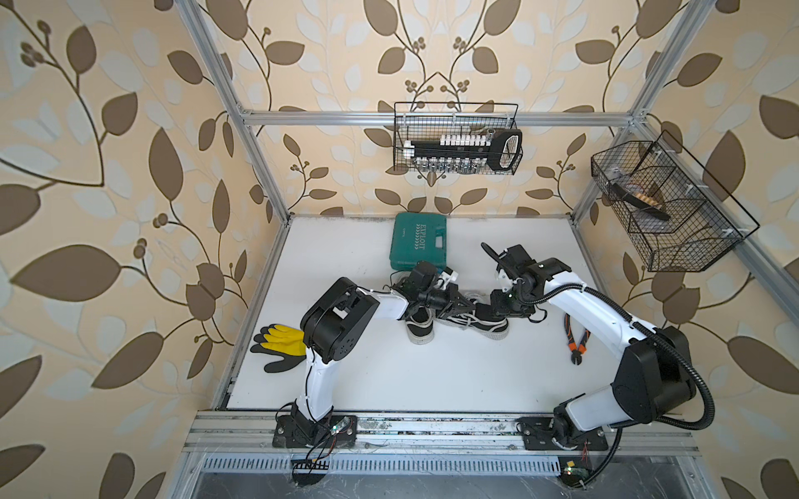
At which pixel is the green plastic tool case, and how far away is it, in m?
(418, 238), 1.092 m
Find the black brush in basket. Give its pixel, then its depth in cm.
(636, 194), 76.6 cm
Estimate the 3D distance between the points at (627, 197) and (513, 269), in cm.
33.9
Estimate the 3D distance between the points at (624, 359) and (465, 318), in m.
0.453
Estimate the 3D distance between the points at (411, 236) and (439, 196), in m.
0.216
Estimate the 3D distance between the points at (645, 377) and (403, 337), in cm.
60.6
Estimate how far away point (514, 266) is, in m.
0.681
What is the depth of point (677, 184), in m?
0.755
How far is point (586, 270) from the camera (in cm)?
107.8
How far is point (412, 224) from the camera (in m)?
1.143
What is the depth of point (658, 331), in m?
0.454
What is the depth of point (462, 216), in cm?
124.4
